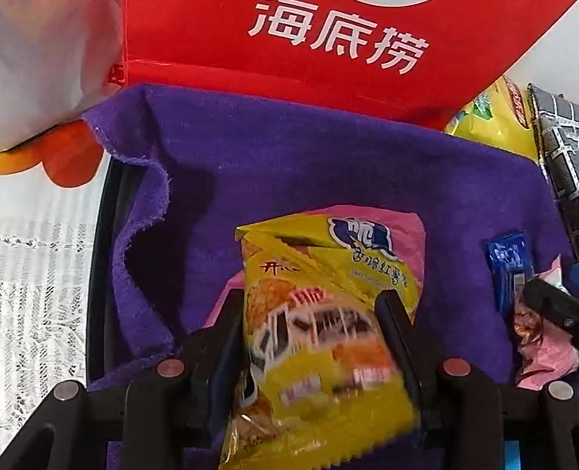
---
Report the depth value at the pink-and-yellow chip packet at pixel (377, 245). Estimated at 141 millimetres.
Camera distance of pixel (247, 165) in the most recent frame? Somewhere near 207 millimetres.
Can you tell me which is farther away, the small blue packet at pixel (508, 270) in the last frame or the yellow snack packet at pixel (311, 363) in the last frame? The small blue packet is the more distant one.
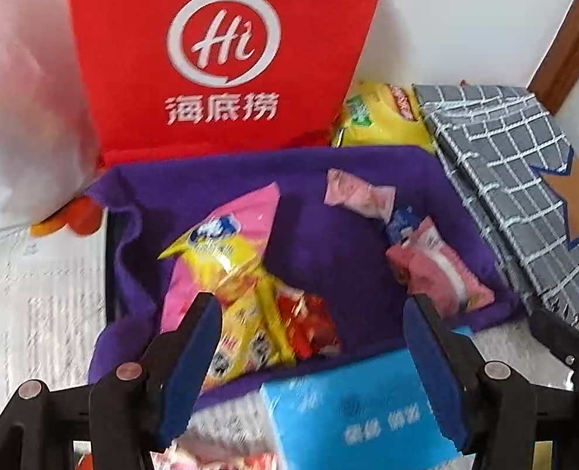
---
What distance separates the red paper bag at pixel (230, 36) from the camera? It's about 229 millimetres away.
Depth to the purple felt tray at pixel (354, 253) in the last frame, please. I'd say 321 millimetres.
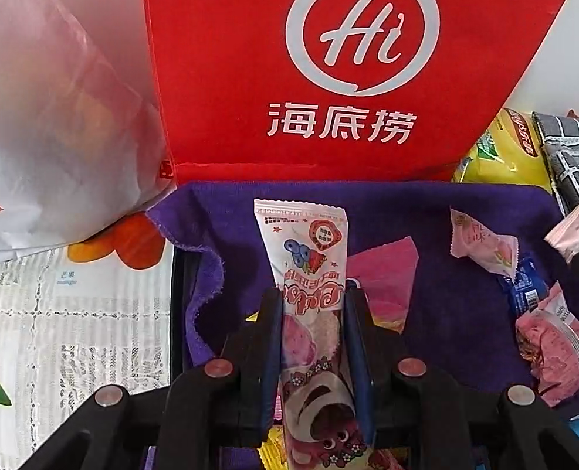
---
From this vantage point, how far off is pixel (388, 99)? It's about 198 millimetres away.
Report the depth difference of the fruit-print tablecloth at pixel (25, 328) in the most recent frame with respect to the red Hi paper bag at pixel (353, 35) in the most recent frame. That's about 41 millimetres.
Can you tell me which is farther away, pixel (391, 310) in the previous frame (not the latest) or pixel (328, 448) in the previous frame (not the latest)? It would be pixel (391, 310) in the previous frame (not the latest).
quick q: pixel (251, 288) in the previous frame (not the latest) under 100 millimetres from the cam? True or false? False
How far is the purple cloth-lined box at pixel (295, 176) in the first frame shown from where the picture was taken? It's roughly 215 millimetres from the lens.
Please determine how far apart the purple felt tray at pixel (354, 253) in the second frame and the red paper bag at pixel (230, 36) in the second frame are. Roughly 210 millimetres in a straight line.
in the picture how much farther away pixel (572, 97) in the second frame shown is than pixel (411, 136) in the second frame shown Looks like 76 millimetres.
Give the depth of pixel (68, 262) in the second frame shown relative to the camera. 277 millimetres.
